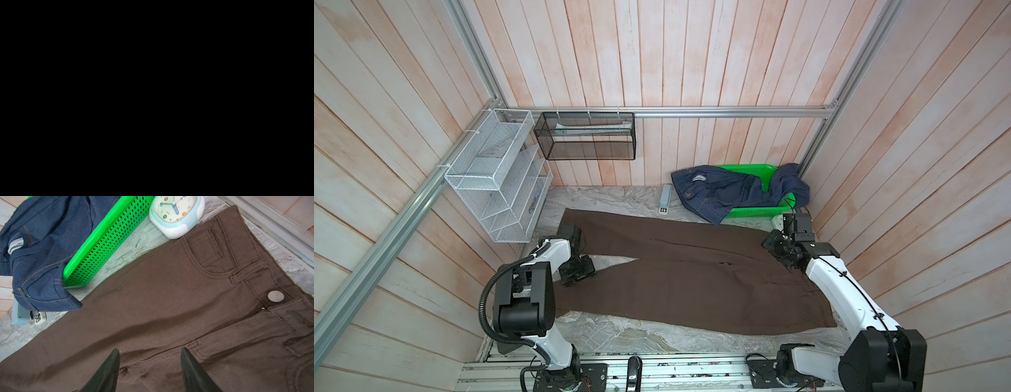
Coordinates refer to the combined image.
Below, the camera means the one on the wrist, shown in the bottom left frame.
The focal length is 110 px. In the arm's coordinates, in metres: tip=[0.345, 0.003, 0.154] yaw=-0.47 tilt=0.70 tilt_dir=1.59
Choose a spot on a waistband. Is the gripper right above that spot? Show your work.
Waistband: pixel (253, 250)
Where the gripper would land: (172, 330)
Error right in the picture ≈ 0.136 m
Error up in the picture ≈ 0.125 m
Picture right, in the arm's axes = (cos(yaw), sin(yaw)) = (cos(-0.47), sin(-0.47)) = (0.892, -0.453)
Picture up, in the arm's axes = (-sin(yaw), cos(yaw)) = (0.453, 0.892)
Move = error right · picture right + error up · picture up = 0.136 · (0.892, -0.453) + 0.125 · (0.453, 0.892) = (0.178, 0.050) m
Goal = tip + move = (0.345, 0.003) + (0.178, 0.050) = (0.523, 0.053) m
Distance to move = √(0.178² + 0.050²) = 0.185 m
Lined up (within 0.02 m)? 0.185 ≥ 0.02, so no
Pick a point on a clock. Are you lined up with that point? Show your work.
Clock: pixel (177, 214)
Where the gripper would land: (172, 330)
Error right in the picture ≈ 0.019 m
Error up in the picture ≈ 0.207 m
Picture right, in the arm's axes = (cos(yaw), sin(yaw)) = (cos(-0.47), sin(-0.47)) = (0.892, -0.453)
Picture up, in the arm's axes = (-sin(yaw), cos(yaw)) = (0.453, 0.892)
Move = error right · picture right + error up · picture up = 0.019 · (0.892, -0.453) + 0.207 · (0.453, 0.892) = (0.111, 0.176) m
Goal = tip + move = (0.345, 0.003) + (0.111, 0.176) = (0.456, 0.179) m
Distance to move = √(0.111² + 0.176²) = 0.208 m
Lined up (within 0.02 m)? 0.208 ≥ 0.02, so no
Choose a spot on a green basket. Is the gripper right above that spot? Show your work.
Green basket: pixel (101, 243)
Where the gripper would land: (172, 330)
Error right in the picture ≈ -0.132 m
Error up in the picture ≈ 0.162 m
Picture right, in the arm's axes = (cos(yaw), sin(yaw)) = (cos(-0.47), sin(-0.47)) = (0.892, -0.453)
Picture up, in the arm's axes = (-sin(yaw), cos(yaw)) = (0.453, 0.892)
Move = error right · picture right + error up · picture up = -0.132 · (0.892, -0.453) + 0.162 · (0.453, 0.892) = (-0.044, 0.204) m
Goal = tip + move = (0.345, 0.003) + (-0.044, 0.204) = (0.301, 0.207) m
Distance to move = √((-0.044)² + 0.204²) = 0.209 m
Lined up (within 0.02 m)? 0.209 ≥ 0.02, so no
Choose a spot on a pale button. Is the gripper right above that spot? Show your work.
Pale button: pixel (276, 296)
Where the gripper would land: (172, 330)
Error right in the picture ≈ 0.153 m
Error up in the picture ≈ 0.052 m
Picture right, in the arm's axes = (cos(yaw), sin(yaw)) = (cos(-0.47), sin(-0.47)) = (0.892, -0.453)
Picture up, in the arm's axes = (-sin(yaw), cos(yaw)) = (0.453, 0.892)
Move = error right · picture right + error up · picture up = 0.153 · (0.892, -0.453) + 0.052 · (0.453, 0.892) = (0.160, -0.023) m
Goal = tip + move = (0.345, 0.003) + (0.160, -0.023) = (0.505, -0.020) m
Distance to move = √(0.160² + (-0.023)²) = 0.162 m
Lined up (within 0.02 m)? 0.162 ≥ 0.02, so no
